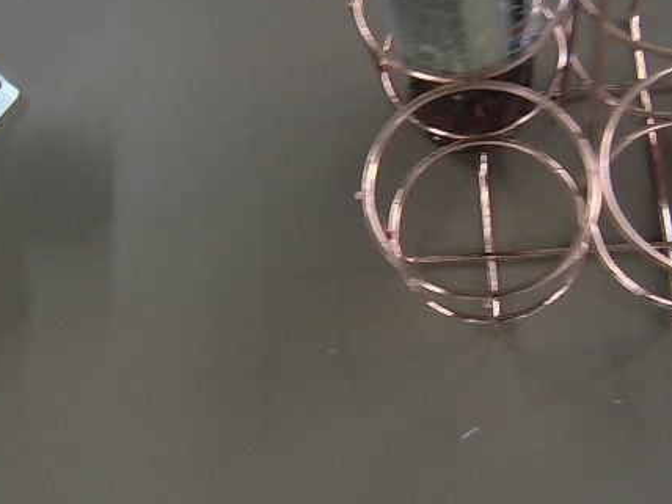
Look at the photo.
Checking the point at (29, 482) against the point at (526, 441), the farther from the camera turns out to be the point at (29, 482).
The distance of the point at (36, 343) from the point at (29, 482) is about 8cm.
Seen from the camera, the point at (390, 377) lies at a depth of 38cm.
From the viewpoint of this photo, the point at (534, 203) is 38cm away.
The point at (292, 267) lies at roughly 41cm from the camera.
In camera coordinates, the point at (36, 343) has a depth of 44cm.
